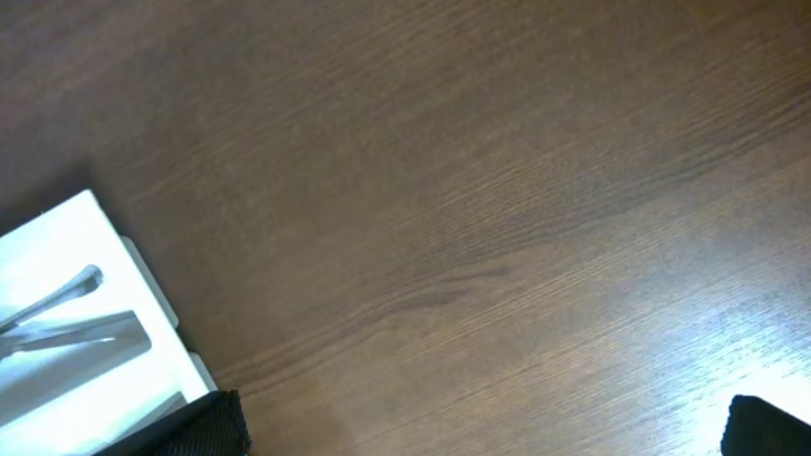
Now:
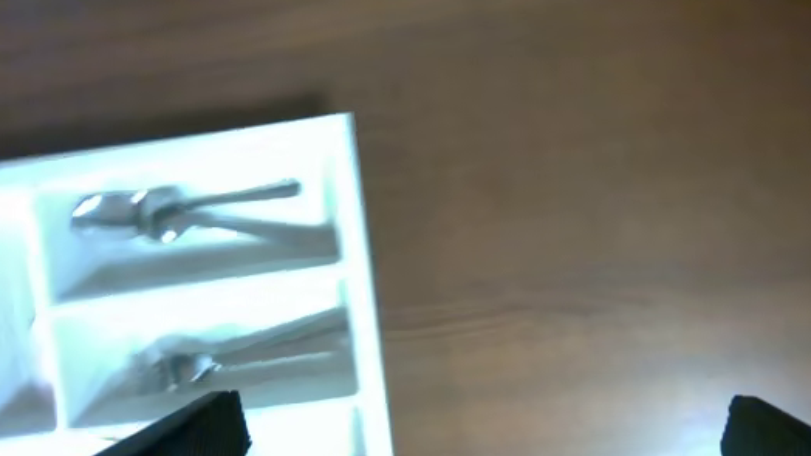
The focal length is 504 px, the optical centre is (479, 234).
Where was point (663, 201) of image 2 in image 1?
[484, 158]
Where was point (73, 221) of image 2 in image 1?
out of view
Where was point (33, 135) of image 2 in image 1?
out of view
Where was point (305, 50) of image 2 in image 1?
[46, 117]
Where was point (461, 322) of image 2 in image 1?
[317, 353]
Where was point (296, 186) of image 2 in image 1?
[96, 274]
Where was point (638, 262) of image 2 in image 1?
[478, 232]
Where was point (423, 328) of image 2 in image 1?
[280, 372]
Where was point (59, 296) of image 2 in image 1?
out of view
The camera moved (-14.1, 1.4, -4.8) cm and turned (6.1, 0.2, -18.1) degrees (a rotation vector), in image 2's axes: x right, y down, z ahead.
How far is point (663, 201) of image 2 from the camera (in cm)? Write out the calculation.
In image 1: (484, 158)
Lens distortion: small
Without the rotation = (484, 158) rotated by (-6.1, -0.2, 18.1) degrees = (497, 216)
Parallax in x = 497 - 663 = -166 px
Pixels from centre = 497 - 479 = 18 px
Depth = (focal length × move right - pixels from centre × move ahead) / parallax = (504 × (-14.1) - 18 × (-4.8)) / (-166) = (-7106.4 - (-86.4)) / (-166) = -7020 / (-166) = 42.3 cm
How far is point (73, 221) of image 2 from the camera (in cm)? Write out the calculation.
In image 1: out of view, so can't triangulate
Depth by eye ≈ 41.4 cm
